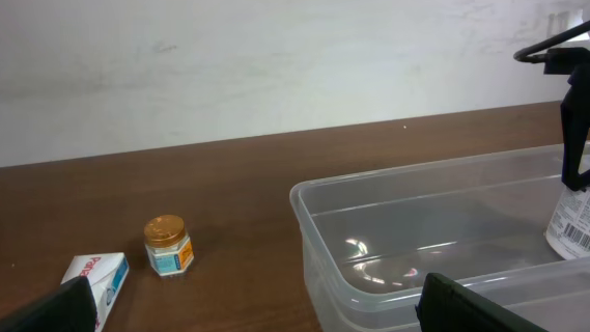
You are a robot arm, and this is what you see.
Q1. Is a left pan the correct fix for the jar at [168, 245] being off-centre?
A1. yes

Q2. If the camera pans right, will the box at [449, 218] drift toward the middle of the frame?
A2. yes

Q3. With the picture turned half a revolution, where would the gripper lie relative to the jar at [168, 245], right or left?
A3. left

